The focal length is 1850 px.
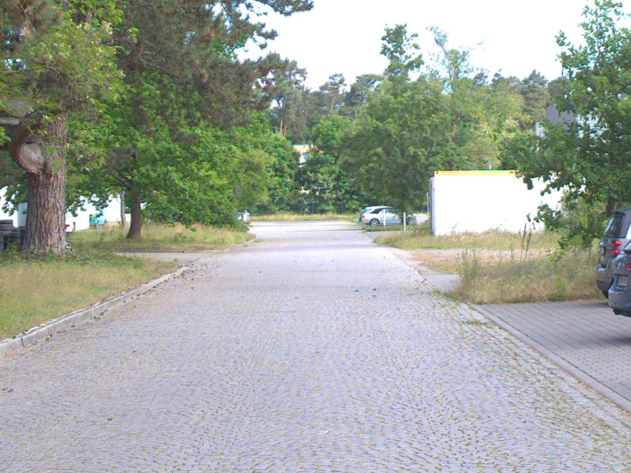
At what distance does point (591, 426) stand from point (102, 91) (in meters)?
22.0

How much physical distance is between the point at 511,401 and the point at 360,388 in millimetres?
1437

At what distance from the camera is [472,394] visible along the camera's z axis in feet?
51.9

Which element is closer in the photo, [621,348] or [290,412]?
[290,412]

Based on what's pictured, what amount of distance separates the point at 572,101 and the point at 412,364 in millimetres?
15007

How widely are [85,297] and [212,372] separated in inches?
482

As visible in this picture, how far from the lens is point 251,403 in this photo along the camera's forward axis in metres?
15.0

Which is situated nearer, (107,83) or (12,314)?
(12,314)

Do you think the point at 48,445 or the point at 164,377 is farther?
the point at 164,377

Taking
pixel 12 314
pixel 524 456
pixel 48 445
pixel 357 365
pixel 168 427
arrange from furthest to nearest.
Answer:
pixel 12 314 > pixel 357 365 > pixel 168 427 > pixel 48 445 > pixel 524 456

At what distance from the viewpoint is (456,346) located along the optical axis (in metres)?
21.4

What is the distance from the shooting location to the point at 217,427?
13.2m

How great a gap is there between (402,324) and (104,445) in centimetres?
1389

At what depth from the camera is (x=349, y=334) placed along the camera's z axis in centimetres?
2345

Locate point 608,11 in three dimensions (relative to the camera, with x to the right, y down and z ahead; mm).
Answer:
(5117, -3908, 32324)

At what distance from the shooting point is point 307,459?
11482 millimetres

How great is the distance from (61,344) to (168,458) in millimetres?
11869

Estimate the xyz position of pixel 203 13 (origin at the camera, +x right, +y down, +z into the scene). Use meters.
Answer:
(-2.14, -4.21, 35.25)

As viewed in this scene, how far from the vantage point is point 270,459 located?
1154cm

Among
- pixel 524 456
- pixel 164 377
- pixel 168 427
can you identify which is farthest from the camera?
pixel 164 377

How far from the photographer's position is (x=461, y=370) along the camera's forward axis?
18.3m

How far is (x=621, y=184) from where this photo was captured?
31823 millimetres

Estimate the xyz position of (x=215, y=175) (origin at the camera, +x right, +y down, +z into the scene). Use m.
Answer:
(-3.95, -2.39, 73.24)
